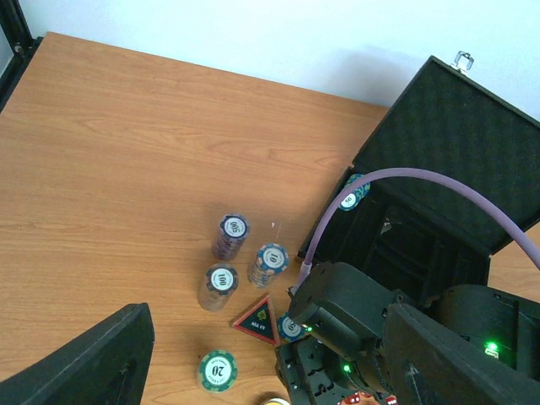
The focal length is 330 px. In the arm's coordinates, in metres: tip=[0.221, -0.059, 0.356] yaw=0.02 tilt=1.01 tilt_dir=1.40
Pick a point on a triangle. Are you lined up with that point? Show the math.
Triangle: at (256, 322)
Where the gripper would land, going straight down: (184, 384)
Offset right in the image ≈ 0.084 m
Offset up in the image ≈ 0.073 m
Image right, in the arm's axes = (cos(yaw), sin(yaw)) = (cos(0.02), sin(0.02)) = (1.000, 0.020)
Image up, in the arm's axes = (-sin(yaw), cos(yaw)) = (-0.020, 1.000)
Move = offset right * image right + offset up * image up = 0.084 * (1.000, 0.020) + 0.073 * (-0.020, 1.000) = (0.083, 0.075) m
Target = tip + move = (0.221, -0.059) + (0.083, 0.075) = (0.304, 0.016) m
Distance to move = sqrt(0.083^2 + 0.075^2) = 0.112 m
Lined up (within 0.02 m)? 0.112 >= 0.02, so no
